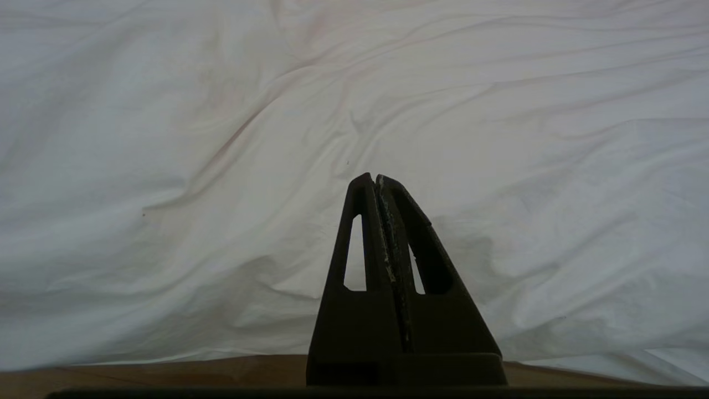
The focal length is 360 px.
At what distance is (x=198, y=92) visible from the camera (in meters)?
0.36

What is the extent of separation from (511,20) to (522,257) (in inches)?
14.02

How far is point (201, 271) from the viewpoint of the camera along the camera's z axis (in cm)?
32.6

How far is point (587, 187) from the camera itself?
0.32 m

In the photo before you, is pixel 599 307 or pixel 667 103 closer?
pixel 599 307

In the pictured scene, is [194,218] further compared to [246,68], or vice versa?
[246,68]

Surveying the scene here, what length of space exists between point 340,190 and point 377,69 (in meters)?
0.16

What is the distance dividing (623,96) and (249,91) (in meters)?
0.39

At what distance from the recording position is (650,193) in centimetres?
31.3

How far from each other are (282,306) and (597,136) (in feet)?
1.12

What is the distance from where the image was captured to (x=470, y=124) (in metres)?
0.34

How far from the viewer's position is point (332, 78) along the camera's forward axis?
0.39 meters

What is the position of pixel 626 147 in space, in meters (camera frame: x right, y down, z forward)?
(0.257, -0.050, 0.335)

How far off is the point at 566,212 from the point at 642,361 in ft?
0.57

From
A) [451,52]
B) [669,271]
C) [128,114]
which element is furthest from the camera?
[451,52]

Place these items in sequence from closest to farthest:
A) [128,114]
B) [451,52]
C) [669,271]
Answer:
[669,271], [128,114], [451,52]

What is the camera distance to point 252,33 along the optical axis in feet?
1.34

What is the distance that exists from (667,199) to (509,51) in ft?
0.78

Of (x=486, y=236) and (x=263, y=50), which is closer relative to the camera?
(x=486, y=236)

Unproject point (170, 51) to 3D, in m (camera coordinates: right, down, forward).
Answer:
(-0.199, -0.160, 0.385)

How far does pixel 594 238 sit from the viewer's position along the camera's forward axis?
30.7 centimetres

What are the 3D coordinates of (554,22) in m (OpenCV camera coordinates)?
(0.276, -0.245, 0.492)

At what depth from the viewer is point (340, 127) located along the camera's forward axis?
0.36m
